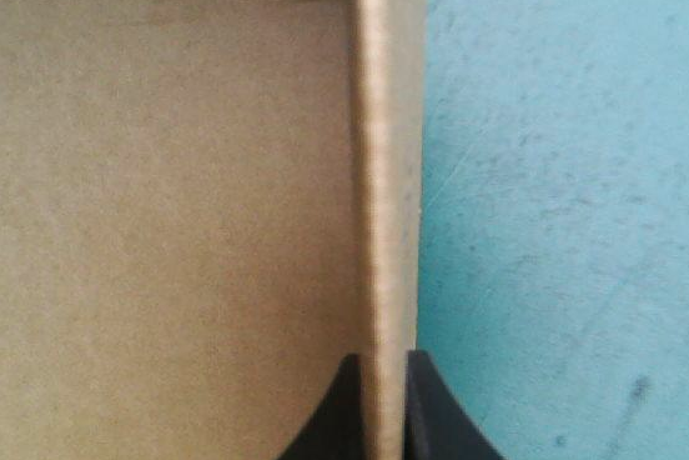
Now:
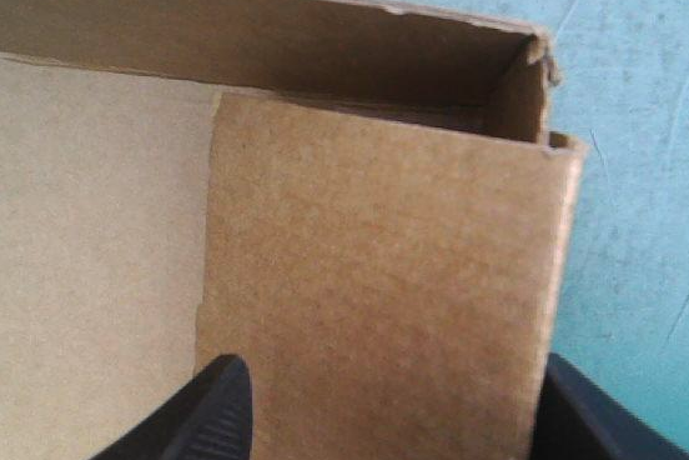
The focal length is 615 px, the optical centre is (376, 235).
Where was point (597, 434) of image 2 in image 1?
on the gripper
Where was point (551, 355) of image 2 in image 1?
on the gripper
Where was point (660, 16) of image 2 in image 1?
[471, 248]
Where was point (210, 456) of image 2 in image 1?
on the gripper
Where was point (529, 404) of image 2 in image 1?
moved
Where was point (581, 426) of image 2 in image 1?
on the gripper
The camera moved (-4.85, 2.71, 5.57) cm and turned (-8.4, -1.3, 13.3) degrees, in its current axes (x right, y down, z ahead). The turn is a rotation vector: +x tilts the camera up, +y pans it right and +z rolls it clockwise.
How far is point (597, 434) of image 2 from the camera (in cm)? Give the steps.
Match in image 1: it moves with the camera, so can't triangulate
Depth by eye ≈ 8.8 cm
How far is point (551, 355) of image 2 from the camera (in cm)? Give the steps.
Match in image 1: it moves with the camera, so can't triangulate
Depth by eye ≈ 11.6 cm
